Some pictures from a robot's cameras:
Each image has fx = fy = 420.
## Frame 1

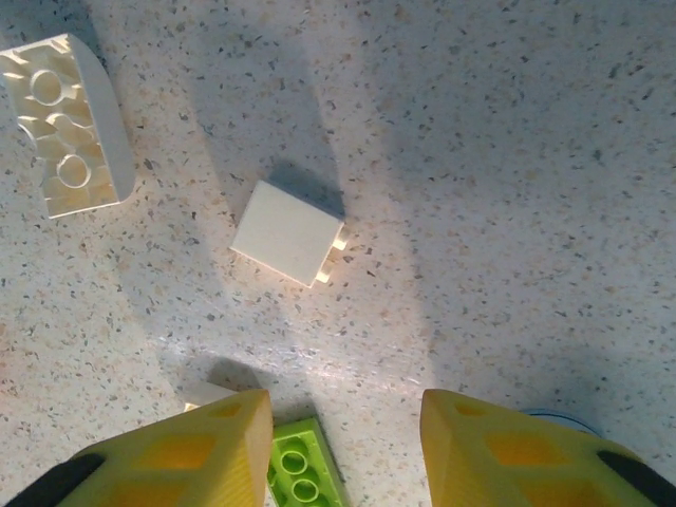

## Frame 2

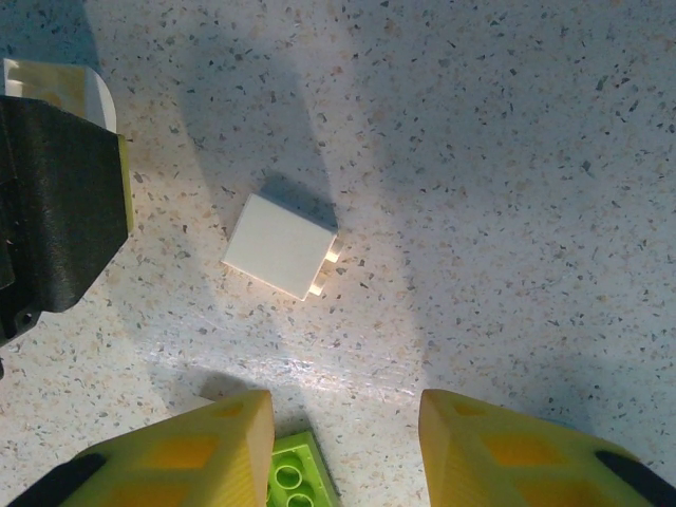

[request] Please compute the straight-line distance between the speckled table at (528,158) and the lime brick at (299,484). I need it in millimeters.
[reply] Estimated: 178 millimetres.
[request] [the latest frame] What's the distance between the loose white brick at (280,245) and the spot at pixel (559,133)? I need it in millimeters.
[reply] About 122 millimetres.
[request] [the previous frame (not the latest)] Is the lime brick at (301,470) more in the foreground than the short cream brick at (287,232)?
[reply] No
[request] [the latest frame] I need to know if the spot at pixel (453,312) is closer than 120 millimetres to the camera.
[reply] No
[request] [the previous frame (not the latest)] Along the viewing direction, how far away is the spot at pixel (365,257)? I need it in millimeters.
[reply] The depth is 183 millimetres.
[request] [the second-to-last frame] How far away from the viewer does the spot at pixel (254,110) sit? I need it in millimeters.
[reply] Depth: 173 millimetres.
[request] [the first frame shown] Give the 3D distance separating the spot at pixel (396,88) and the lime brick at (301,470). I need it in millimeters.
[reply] 176 millimetres
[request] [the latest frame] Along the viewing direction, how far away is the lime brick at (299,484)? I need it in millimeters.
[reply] 193 millimetres from the camera.
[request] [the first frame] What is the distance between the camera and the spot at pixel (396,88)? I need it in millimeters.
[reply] I'd estimate 167 millimetres.
